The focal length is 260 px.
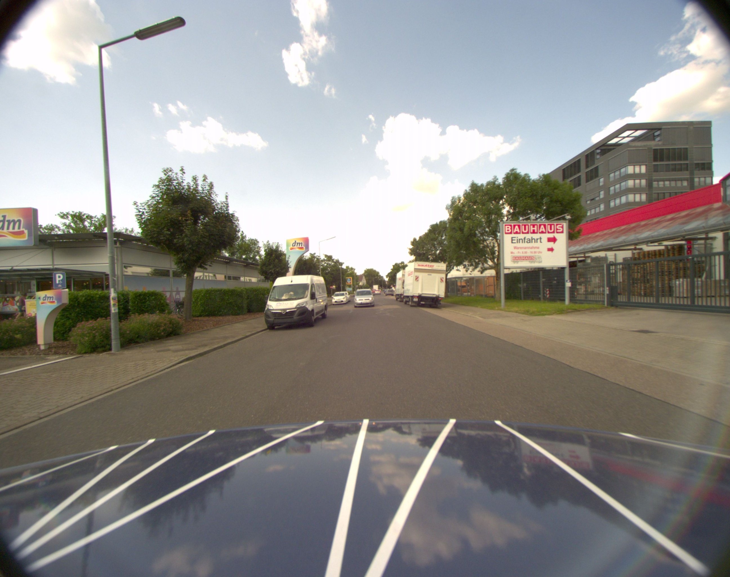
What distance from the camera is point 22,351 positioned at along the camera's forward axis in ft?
25.0

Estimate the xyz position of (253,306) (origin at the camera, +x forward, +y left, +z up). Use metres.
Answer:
(18.73, 8.28, -1.11)

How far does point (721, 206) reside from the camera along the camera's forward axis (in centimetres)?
2006

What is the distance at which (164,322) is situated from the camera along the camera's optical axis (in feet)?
30.4

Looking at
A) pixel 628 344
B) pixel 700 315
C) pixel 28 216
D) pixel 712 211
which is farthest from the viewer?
pixel 712 211

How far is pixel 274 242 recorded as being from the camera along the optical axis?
25.1 m

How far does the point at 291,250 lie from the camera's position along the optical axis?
3268 cm

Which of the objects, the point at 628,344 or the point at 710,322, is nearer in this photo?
the point at 628,344

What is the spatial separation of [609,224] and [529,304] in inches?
863

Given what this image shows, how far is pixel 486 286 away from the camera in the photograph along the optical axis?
99.2ft

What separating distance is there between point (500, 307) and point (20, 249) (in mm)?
30248

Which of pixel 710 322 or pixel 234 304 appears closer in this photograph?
pixel 710 322

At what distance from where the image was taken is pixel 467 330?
10.2 m

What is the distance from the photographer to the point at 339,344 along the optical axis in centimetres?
801

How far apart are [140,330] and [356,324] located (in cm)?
798

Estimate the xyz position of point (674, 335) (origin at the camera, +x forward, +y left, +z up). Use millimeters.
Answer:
(7666, -9203, -1311)

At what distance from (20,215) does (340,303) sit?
2257 cm

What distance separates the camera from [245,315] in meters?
17.4

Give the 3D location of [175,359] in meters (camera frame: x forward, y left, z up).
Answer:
(6.88, 5.13, -1.83)

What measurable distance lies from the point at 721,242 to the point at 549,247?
16956 millimetres

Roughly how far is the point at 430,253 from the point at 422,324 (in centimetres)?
2245

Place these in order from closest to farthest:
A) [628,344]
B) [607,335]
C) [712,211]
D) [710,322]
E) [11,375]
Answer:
[11,375] < [628,344] < [607,335] < [710,322] < [712,211]

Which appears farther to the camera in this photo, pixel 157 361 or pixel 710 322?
pixel 710 322
